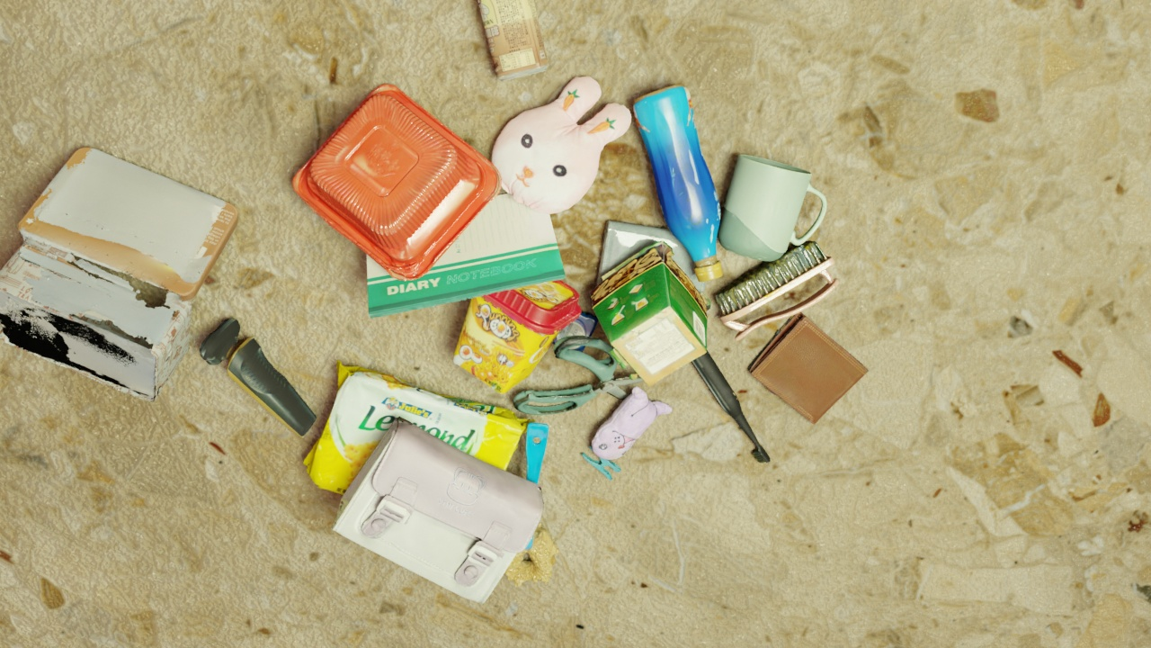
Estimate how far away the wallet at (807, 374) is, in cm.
104.4
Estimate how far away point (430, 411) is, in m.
0.97
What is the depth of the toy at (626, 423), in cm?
103.6
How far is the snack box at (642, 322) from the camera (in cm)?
93.2
